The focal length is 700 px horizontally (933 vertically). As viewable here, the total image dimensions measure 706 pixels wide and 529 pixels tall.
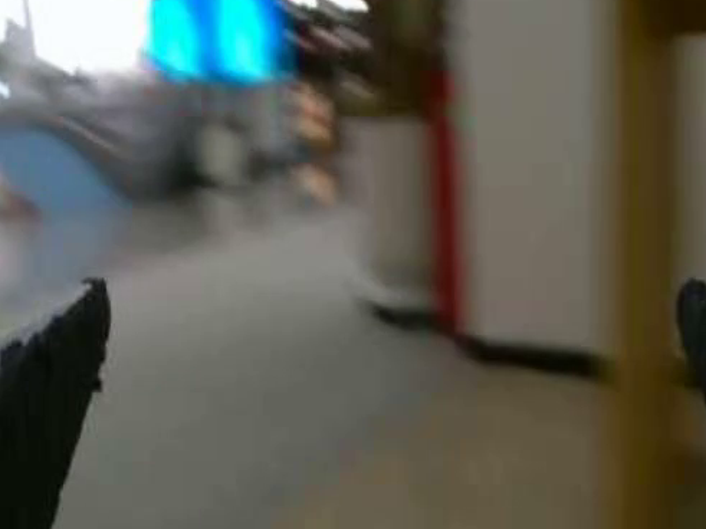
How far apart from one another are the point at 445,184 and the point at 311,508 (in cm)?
96.4

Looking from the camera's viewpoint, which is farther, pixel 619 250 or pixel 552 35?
pixel 552 35

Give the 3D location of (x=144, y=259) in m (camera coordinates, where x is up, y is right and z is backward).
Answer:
(0.017, -1.054, -3.490)

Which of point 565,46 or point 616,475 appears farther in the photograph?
point 565,46

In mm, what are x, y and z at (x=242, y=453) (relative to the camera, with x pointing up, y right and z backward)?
(-288, -225, -1388)

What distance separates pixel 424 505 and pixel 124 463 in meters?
0.653

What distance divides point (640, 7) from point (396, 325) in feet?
3.775

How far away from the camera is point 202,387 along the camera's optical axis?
69.30 inches

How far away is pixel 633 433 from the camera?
1.004 m

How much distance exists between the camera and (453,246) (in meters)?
1.755

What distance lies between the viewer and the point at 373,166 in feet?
6.597

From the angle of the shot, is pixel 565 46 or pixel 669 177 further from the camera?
pixel 565 46

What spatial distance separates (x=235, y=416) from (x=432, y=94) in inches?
34.08

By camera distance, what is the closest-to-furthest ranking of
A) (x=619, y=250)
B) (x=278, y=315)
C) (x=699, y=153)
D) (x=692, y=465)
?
(x=619, y=250), (x=692, y=465), (x=699, y=153), (x=278, y=315)

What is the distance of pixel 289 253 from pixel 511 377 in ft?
5.840

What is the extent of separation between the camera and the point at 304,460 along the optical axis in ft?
4.361

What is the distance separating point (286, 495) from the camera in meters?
1.222

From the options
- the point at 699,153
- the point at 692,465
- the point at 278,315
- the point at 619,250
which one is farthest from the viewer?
the point at 278,315

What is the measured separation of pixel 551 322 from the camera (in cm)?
160.5

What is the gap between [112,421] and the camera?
163.4cm

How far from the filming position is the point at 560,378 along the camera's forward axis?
1.541 metres

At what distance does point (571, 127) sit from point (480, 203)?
250 millimetres

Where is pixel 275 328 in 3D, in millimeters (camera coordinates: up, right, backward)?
(-151, -243, -2151)
